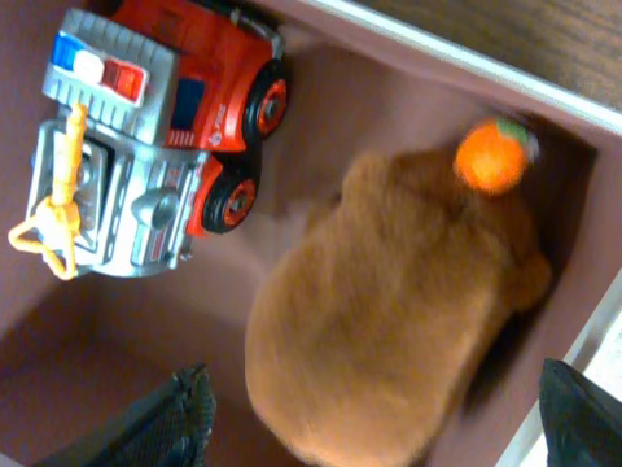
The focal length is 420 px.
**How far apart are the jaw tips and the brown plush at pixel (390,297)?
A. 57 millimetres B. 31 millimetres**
B.

